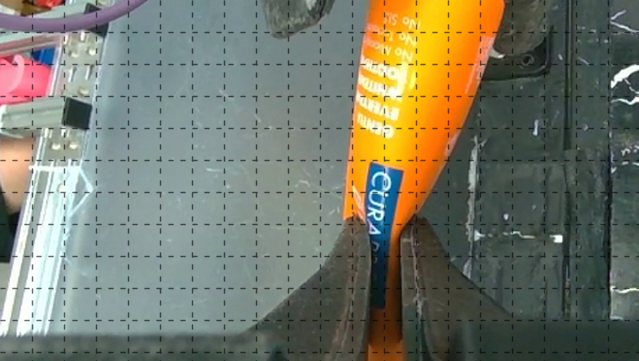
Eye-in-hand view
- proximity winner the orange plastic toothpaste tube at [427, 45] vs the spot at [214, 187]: The orange plastic toothpaste tube at [427, 45].
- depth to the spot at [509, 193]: 40.4 cm.
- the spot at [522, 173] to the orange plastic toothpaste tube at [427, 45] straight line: 30.9 cm.
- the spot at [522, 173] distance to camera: 40.1 cm.
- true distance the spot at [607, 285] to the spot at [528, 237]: 5.8 cm.
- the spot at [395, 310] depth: 12.5 cm.
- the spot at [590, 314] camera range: 36.1 cm.
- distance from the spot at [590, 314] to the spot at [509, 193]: 9.4 cm.
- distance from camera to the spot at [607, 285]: 35.7 cm.
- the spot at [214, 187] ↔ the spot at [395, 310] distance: 44.7 cm.
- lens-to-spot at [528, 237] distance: 39.2 cm.
